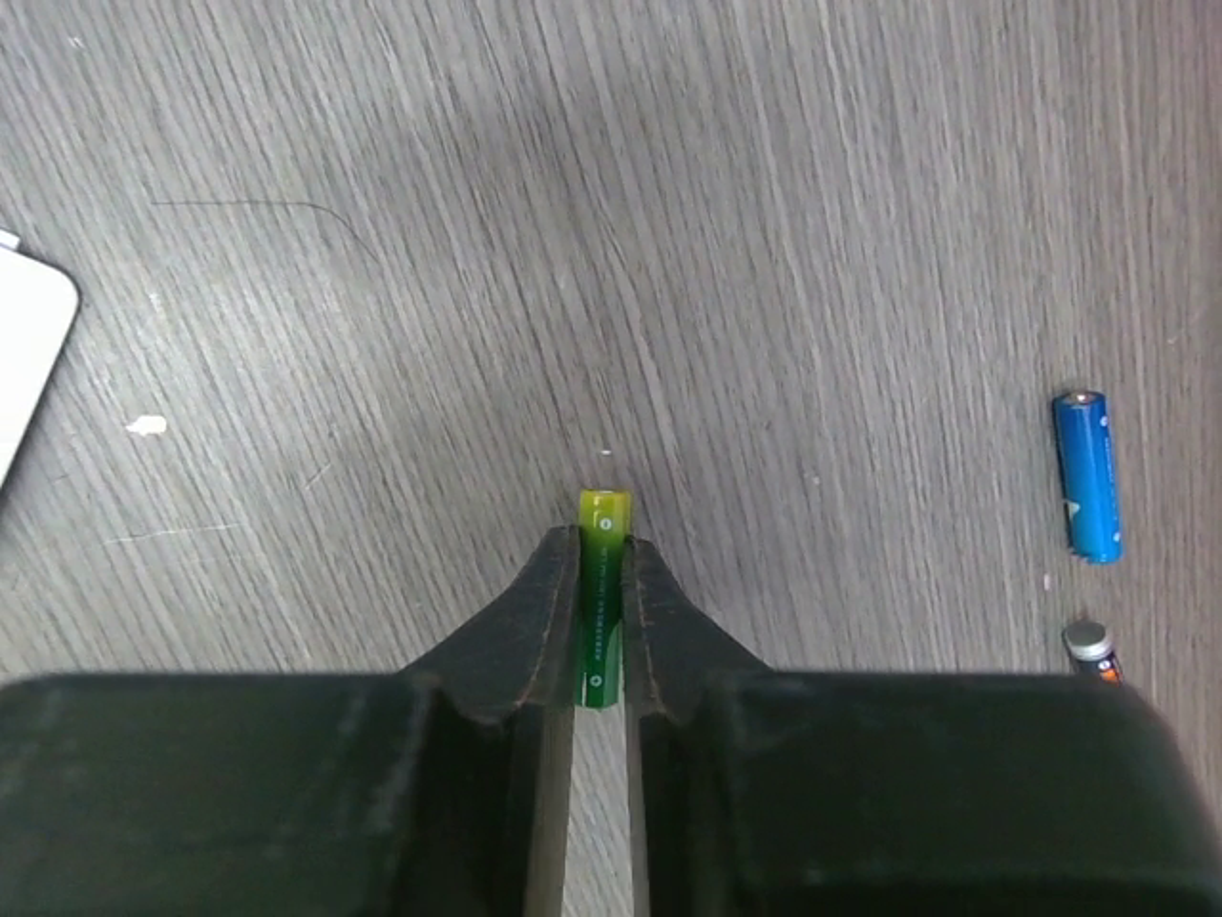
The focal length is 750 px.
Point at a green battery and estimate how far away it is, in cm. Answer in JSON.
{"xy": [604, 516], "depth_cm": 14.2}
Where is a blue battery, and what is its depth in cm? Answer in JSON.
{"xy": [1079, 411], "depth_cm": 16.9}
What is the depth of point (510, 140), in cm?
13.5
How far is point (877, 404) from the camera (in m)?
0.165
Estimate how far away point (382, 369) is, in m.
0.139
